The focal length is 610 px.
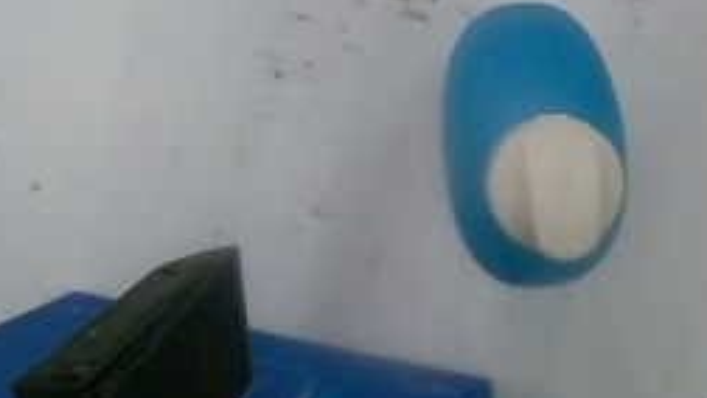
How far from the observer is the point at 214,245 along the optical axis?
0.356m

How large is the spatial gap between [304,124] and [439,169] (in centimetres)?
7.7

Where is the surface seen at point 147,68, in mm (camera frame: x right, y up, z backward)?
(-107, 68, -347)

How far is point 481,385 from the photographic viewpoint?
33.5 centimetres

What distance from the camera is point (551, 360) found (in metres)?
0.345

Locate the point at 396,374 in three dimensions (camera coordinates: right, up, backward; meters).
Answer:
(0.024, -0.097, -0.333)

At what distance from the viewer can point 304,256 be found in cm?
35.1

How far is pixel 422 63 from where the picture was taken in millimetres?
329

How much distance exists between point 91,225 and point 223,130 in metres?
0.093

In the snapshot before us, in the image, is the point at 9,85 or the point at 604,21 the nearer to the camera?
the point at 604,21

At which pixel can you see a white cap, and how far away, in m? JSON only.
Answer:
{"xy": [554, 186], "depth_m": 0.136}

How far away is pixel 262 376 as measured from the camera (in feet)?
0.996

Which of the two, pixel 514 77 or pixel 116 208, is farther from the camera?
pixel 116 208

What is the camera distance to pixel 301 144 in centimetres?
34.2

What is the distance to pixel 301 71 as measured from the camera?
337 millimetres

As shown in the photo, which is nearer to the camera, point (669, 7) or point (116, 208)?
point (669, 7)

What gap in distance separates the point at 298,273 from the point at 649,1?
243 mm

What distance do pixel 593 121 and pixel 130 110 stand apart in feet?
0.883
